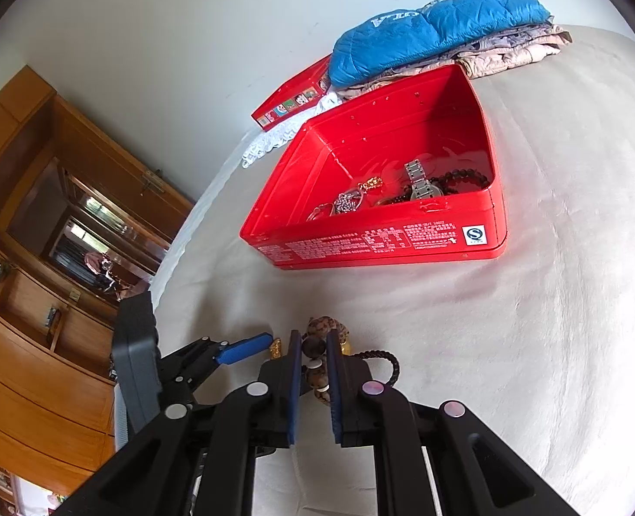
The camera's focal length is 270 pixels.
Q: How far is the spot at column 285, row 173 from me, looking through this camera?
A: 33.8 cm.
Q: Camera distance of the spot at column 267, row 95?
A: 83.3 cm.
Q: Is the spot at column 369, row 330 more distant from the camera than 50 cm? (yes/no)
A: No.
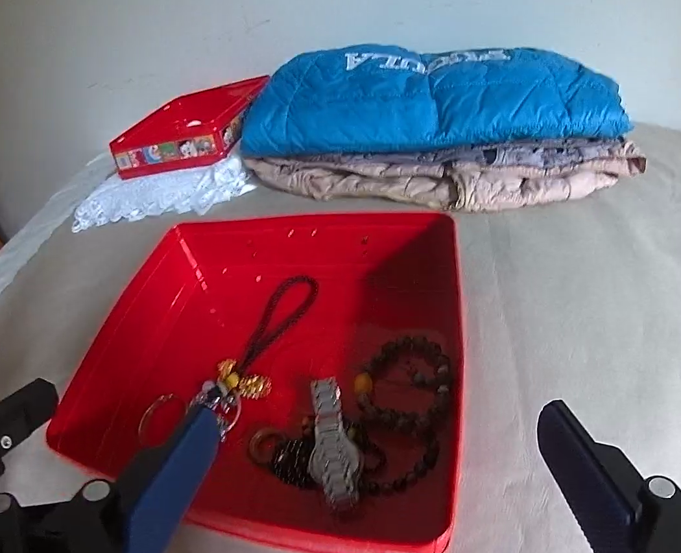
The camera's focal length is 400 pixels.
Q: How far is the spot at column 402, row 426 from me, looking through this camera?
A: 23.4 cm.
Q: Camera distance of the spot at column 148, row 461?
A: 7.6 cm.
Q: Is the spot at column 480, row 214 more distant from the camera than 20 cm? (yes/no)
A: Yes.
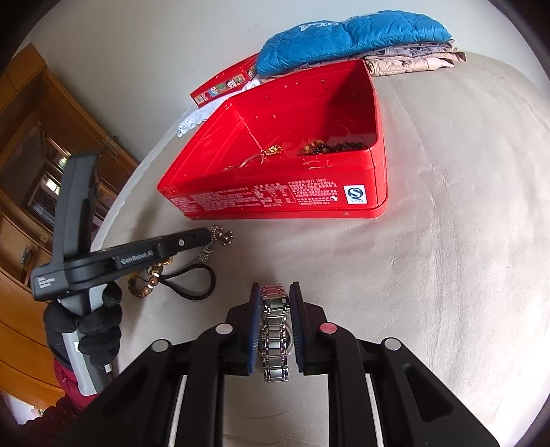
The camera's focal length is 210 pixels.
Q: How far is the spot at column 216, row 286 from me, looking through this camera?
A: 19.6 cm.
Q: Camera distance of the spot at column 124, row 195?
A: 57.1 cm.
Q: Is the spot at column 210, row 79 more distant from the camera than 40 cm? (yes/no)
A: Yes.
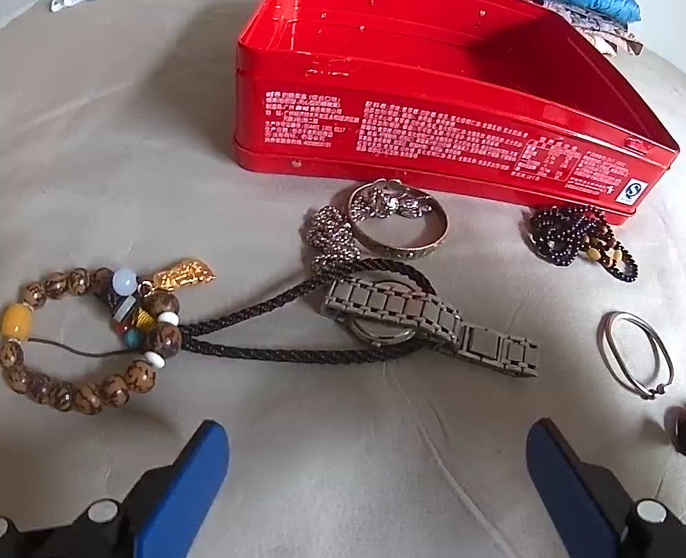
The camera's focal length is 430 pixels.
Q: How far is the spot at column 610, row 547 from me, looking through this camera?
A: 5.5 cm.
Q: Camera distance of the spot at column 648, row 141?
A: 17.8 cm.
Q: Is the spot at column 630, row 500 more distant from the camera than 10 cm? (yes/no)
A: No.
